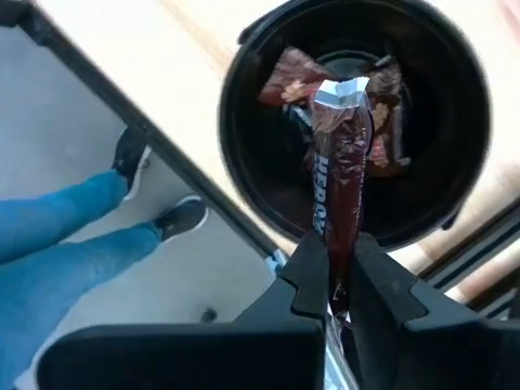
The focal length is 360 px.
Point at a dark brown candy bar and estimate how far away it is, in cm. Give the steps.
Location: (298, 75)
Edges: (280, 105), (311, 59)
Apparent size = sqrt((311 - 280)^2 + (105 - 59)^2) = 55 px
Real size: about 3.7 cm
Distance = focal length * real size / apparent size = 360 * 3.7 / 55 = 24.2 cm
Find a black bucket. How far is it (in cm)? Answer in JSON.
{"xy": [347, 31], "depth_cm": 23.7}
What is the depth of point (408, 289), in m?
0.071
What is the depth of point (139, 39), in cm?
29.6
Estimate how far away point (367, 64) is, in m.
0.275
